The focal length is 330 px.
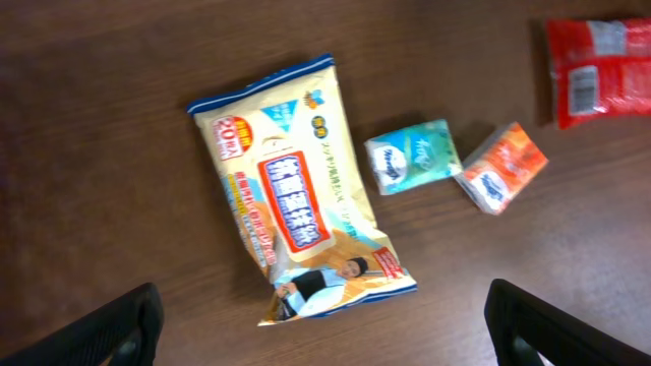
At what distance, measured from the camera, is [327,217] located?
0.289 m

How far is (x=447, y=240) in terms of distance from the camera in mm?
322

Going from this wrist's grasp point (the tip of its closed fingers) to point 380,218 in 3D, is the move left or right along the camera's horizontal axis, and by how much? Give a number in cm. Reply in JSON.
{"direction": "right", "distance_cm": 5.4}

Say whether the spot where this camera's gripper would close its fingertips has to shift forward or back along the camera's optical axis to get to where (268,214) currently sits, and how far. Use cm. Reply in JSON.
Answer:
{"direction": "forward", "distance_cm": 17.9}

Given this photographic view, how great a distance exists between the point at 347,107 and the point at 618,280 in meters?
0.329

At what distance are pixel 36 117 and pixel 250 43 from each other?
208mm

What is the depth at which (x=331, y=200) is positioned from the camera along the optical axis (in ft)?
0.939

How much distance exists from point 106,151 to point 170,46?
116mm

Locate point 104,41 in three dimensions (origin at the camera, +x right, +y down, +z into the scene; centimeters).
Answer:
(-20.9, -13.5, 30.9)

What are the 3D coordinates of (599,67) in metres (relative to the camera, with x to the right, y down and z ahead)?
(0.259, -0.110, 0.309)

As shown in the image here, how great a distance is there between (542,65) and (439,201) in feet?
0.604

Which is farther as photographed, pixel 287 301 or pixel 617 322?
pixel 617 322

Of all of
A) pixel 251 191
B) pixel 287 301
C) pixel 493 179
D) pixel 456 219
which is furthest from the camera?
pixel 456 219

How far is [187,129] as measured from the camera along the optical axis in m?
0.310

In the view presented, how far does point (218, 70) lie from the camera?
316 mm

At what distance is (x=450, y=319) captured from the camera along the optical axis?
31.7cm

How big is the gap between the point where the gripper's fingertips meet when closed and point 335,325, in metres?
0.235

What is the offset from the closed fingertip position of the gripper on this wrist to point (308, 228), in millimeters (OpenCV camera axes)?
(-14, 5, 195)

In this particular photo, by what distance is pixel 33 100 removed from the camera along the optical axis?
0.301 metres

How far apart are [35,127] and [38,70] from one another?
54 mm

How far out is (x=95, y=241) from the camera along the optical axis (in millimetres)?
296

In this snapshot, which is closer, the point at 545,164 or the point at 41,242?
the point at 41,242

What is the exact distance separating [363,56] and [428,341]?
284 mm

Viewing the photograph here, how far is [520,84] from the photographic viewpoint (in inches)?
13.37

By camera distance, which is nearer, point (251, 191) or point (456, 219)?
point (251, 191)

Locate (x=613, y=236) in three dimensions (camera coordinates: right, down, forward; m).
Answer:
(0.298, 0.054, 0.337)

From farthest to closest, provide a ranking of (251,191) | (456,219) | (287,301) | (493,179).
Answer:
1. (456,219)
2. (493,179)
3. (251,191)
4. (287,301)
